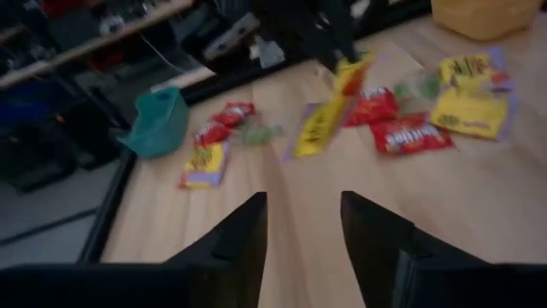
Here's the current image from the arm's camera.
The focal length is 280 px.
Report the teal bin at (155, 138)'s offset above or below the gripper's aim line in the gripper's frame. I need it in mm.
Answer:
77 mm down
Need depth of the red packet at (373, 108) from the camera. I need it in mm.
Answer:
376 mm
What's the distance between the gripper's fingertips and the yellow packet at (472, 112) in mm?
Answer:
319 mm
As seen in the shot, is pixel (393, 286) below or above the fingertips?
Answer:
Below
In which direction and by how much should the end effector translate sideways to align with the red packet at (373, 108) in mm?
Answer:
122 mm to the right
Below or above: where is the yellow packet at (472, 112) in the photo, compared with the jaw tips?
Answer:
Above
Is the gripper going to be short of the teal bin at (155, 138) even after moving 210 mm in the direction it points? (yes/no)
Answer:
Yes
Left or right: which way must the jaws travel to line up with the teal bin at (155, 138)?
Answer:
Left
